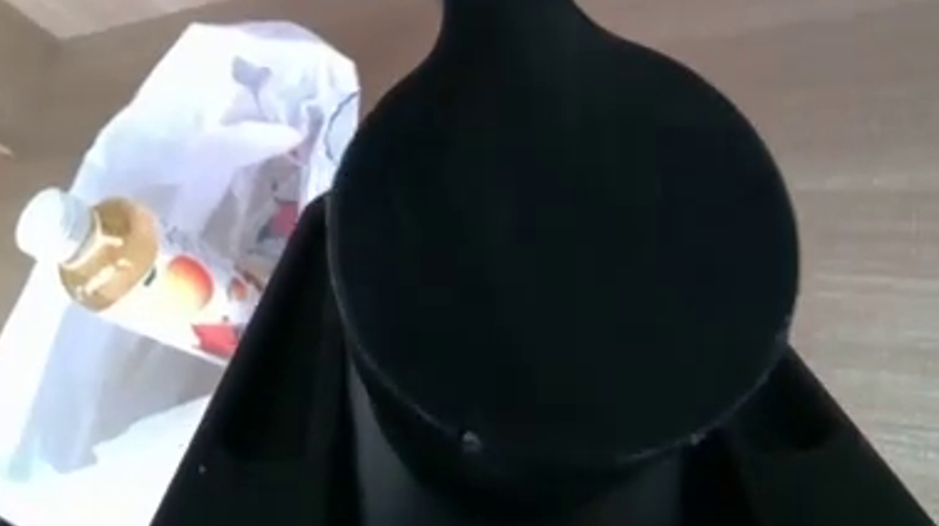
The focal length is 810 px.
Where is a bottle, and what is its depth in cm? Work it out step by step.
Pixel: (145, 276)
Opposite edges: (107, 317), (161, 225)
Apparent size = √((161 − 107)² + (317 − 225)²) = 107 px
Actual size ≈ 6.2 cm
Distance from the camera = focal length × actual size / apparent size = 810 × 6.2 / 107 = 46.9 cm
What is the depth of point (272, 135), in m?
0.509
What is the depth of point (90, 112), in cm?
80.8
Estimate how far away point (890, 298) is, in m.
0.369
